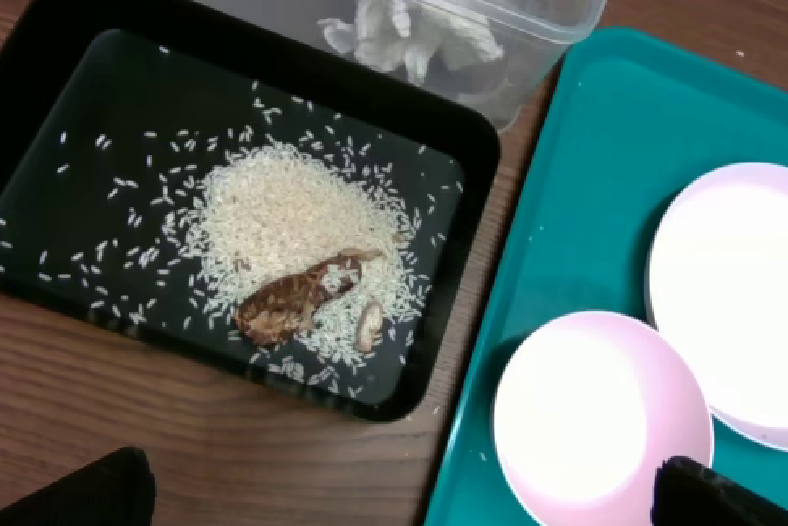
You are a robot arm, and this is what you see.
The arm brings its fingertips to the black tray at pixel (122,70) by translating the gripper 173 mm left, 54 mm up and 272 mm forward.
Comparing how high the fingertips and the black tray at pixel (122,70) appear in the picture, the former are lower.
